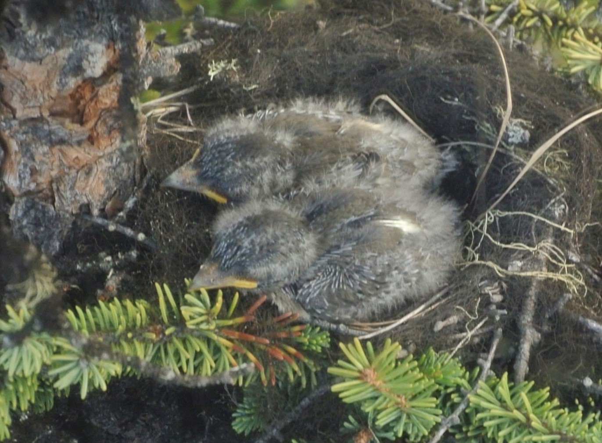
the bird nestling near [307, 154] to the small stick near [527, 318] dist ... 92 mm
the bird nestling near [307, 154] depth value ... 341 mm
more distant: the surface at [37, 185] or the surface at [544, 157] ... the surface at [544, 157]
